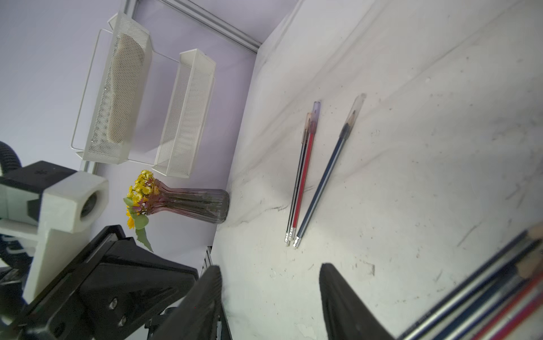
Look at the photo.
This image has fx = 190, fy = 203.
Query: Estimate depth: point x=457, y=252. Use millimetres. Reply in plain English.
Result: Point x=457, y=252 appears at a camera distance of 125 mm.
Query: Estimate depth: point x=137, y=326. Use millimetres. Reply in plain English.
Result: Point x=137, y=326 appears at a camera distance of 173 mm.
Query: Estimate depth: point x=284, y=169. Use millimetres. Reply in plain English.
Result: Point x=284, y=169 appears at a camera distance of 346 mm.
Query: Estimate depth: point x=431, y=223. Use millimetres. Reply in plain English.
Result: Point x=431, y=223 appears at a camera distance of 141 mm.
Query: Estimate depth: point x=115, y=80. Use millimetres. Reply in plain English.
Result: Point x=115, y=80 appears at a camera distance of 450 mm.
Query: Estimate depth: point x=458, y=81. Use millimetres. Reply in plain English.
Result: Point x=458, y=81 appears at a camera distance of 145 mm.
